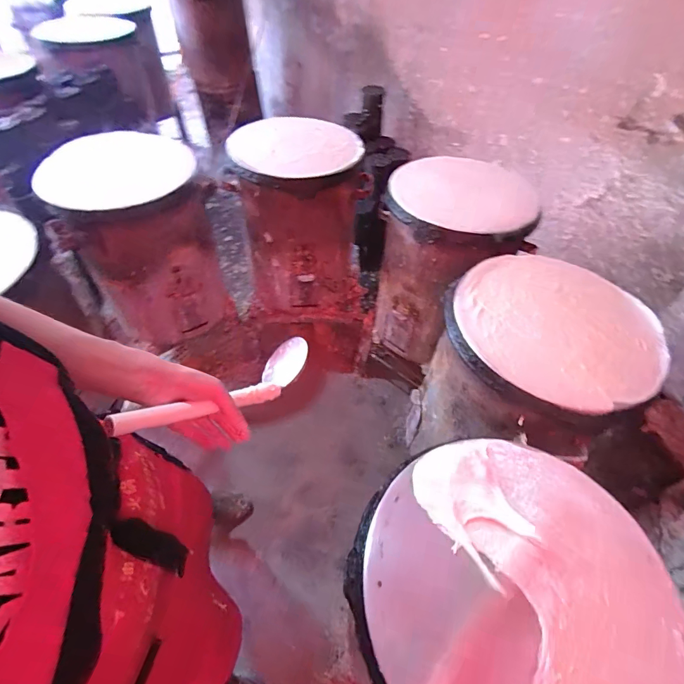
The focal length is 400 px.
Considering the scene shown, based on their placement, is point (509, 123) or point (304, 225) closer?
point (304, 225)

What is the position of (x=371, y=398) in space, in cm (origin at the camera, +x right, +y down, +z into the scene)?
(11.6, 22.5, 158.7)

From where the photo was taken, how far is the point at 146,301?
115.2cm

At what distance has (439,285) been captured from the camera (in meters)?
1.046

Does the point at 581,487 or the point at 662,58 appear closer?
the point at 581,487

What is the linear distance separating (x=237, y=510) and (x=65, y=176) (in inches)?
41.09

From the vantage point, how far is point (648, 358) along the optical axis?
0.722 metres

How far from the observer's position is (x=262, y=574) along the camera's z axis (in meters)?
1.196

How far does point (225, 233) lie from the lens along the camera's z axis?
207.4cm

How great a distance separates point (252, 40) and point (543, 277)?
7.781ft

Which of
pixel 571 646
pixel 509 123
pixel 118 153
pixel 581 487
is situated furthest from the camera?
pixel 509 123

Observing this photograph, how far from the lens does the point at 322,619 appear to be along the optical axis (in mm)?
1130

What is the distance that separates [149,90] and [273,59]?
73.5cm

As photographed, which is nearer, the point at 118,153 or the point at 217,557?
the point at 118,153

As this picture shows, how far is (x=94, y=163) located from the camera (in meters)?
1.044

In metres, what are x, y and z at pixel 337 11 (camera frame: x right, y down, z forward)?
(-0.023, -1.503, 1.840)

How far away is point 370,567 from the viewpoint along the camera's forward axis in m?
0.488

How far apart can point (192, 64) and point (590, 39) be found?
1.792 m

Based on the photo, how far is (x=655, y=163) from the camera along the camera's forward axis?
3.838 feet

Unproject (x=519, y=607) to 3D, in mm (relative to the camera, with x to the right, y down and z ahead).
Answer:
(202, 303, 458)

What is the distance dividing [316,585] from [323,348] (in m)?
0.872

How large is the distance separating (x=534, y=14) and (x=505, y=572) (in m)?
1.516

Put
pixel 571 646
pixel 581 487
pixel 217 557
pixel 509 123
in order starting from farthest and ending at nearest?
pixel 509 123, pixel 217 557, pixel 581 487, pixel 571 646
